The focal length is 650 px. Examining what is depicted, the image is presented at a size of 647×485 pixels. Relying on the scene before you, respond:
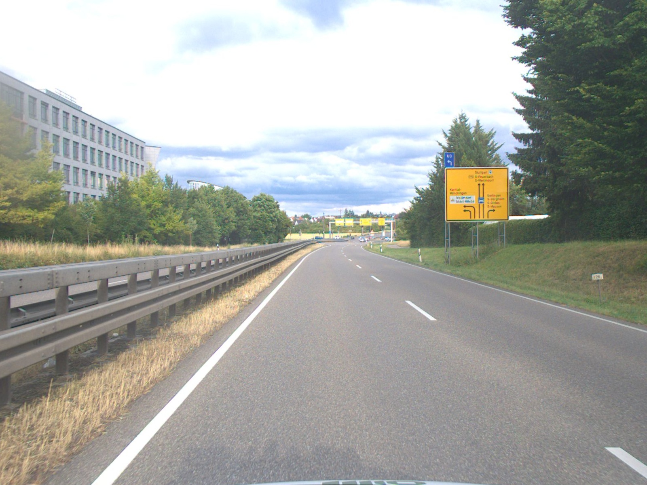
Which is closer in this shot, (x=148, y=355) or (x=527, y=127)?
(x=148, y=355)

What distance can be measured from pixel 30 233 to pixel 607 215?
145 feet

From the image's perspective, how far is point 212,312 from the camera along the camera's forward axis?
1270 cm

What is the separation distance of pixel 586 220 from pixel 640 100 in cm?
2507

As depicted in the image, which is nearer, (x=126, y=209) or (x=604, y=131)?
(x=604, y=131)

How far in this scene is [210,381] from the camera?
7.10 m

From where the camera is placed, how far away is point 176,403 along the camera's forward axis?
240 inches

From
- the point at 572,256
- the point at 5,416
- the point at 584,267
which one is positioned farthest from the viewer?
the point at 572,256

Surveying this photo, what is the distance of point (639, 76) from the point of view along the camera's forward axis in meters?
17.2

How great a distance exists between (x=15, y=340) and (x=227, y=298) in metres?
11.2

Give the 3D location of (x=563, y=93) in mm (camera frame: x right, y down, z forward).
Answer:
(7638, -4528, 20532)

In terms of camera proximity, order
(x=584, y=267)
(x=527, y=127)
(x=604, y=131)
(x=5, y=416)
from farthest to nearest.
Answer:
(x=527, y=127), (x=584, y=267), (x=604, y=131), (x=5, y=416)

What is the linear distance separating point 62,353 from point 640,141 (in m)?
17.6

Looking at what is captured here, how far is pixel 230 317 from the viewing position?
1258 centimetres

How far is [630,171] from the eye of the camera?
1907cm

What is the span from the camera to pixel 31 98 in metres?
78.8

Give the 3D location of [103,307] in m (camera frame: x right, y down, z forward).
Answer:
(-2.38, 0.68, 7.14)

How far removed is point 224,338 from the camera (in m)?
10.2

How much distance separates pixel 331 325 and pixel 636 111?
12.1 m

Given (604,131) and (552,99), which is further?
(552,99)

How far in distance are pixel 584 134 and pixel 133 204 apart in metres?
60.5

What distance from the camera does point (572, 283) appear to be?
24.0 meters

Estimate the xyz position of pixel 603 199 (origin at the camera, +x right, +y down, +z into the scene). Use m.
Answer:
(16.34, -2.41, 37.74)
